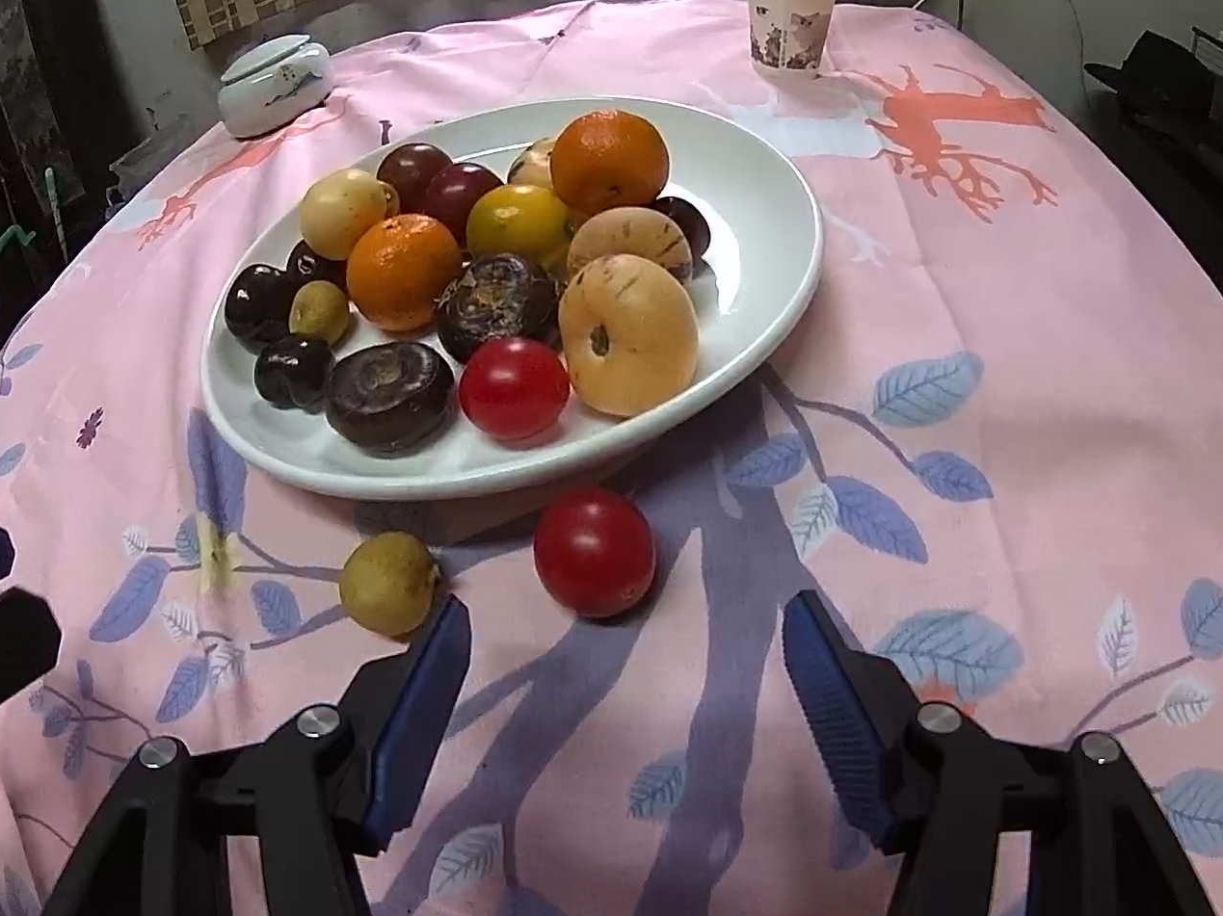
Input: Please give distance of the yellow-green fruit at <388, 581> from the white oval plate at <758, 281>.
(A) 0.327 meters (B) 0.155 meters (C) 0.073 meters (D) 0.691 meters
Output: (B)
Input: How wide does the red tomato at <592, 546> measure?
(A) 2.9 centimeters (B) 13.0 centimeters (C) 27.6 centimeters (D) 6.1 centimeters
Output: (A)
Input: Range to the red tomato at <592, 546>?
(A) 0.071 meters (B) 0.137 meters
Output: (B)
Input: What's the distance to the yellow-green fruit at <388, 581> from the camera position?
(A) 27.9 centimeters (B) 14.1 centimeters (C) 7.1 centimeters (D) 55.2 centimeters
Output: (B)
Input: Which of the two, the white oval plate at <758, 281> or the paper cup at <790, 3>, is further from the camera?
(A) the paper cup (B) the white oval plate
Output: (A)
